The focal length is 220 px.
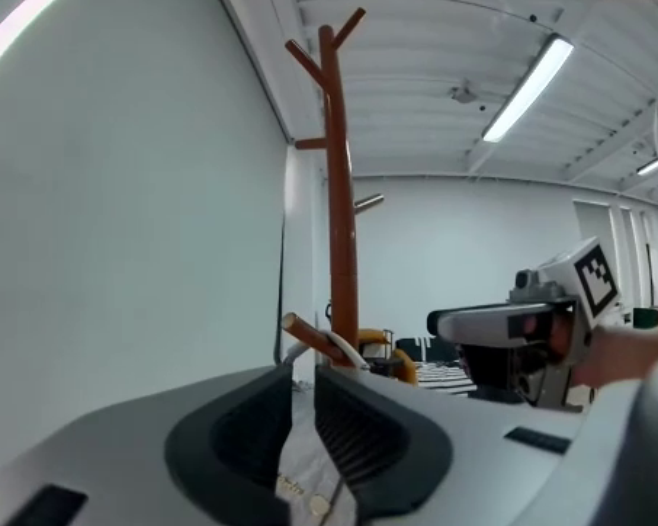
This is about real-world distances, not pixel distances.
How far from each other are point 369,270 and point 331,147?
2560 millimetres

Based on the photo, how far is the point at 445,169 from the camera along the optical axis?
2.774 metres

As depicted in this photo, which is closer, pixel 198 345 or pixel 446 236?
pixel 198 345

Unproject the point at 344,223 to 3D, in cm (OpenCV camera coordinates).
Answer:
(1.9, -4.6, 25.2)

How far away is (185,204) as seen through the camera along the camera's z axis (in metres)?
0.585

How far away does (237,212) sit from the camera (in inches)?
37.63

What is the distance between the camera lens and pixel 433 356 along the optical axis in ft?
8.007

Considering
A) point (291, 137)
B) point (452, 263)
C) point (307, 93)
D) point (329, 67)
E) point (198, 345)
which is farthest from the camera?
point (452, 263)

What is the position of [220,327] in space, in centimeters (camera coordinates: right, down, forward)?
(-43.2, 26.4, 79.4)

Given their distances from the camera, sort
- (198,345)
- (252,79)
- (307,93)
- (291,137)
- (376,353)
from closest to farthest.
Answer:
(198,345), (252,79), (307,93), (291,137), (376,353)

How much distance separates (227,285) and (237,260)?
0.147 meters

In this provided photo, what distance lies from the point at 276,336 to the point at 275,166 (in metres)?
1.296

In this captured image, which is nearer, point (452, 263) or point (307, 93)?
point (307, 93)

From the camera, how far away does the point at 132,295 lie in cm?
39.4

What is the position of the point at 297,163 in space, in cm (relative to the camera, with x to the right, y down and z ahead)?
(-27.1, -89.3, 184.1)

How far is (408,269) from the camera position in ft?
8.960

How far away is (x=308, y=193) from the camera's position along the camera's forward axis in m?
1.799

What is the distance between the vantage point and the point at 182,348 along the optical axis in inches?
22.19

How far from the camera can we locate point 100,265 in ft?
1.017

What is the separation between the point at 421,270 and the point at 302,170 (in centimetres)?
188.9

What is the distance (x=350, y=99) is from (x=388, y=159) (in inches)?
47.93

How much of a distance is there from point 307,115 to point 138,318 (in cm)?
188.7

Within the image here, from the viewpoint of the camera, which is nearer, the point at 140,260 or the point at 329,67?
the point at 329,67
